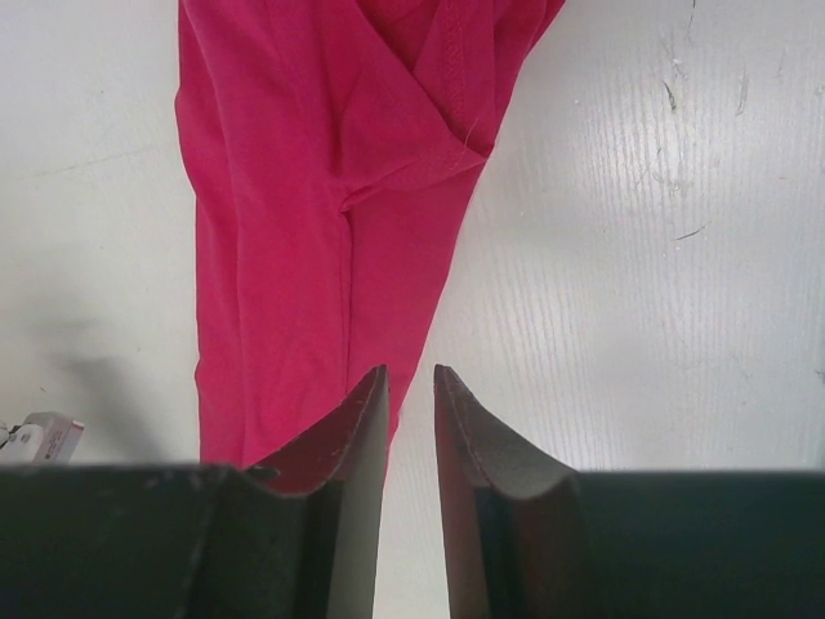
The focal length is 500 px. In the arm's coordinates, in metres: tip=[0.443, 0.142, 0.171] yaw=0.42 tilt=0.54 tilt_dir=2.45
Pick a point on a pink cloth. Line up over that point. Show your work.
Pink cloth: at (339, 121)
Spot straight below the gripper: (482, 244)
Gap right in the image ≈ -0.073 m
Gap up in the image ≈ 0.065 m
Image right, in the arm's axes = (cos(yaw), sin(yaw)) = (cos(0.42), sin(0.42)) = (0.913, 0.408)
Image up, in the arm's axes = (-sin(yaw), cos(yaw)) = (-0.408, 0.913)
Move = gap right × image right + gap up × image up = -0.073 × (0.913, 0.408) + 0.065 × (-0.408, 0.913) = (-0.093, 0.030) m
Target = tip + move = (0.443, 0.142) + (-0.093, 0.030) = (0.350, 0.172) m
Length of the move = √((-0.093)² + 0.030²) = 0.098 m
Already lined up (within 0.02 m)? 0.098 ≥ 0.02, so no
